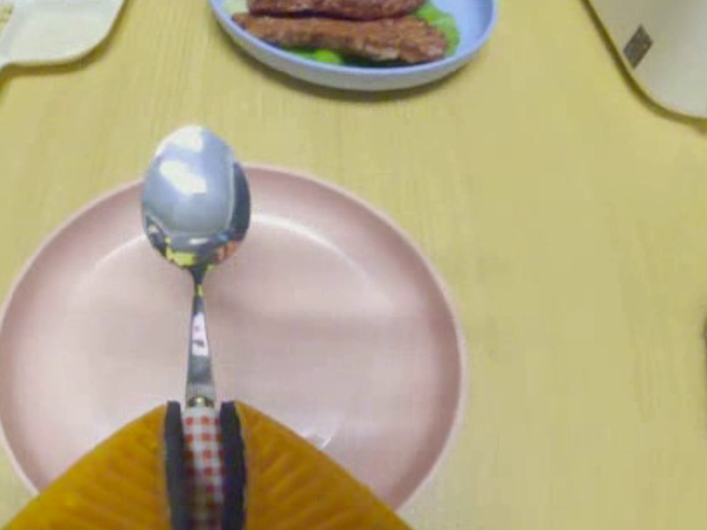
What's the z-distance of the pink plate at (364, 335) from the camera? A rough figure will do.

about 26 cm

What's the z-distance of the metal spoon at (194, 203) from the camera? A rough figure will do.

about 17 cm

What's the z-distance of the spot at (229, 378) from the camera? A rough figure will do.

about 24 cm

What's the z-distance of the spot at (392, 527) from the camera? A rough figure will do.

about 10 cm

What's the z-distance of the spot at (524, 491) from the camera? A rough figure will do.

about 24 cm

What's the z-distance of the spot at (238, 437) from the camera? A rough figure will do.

about 13 cm

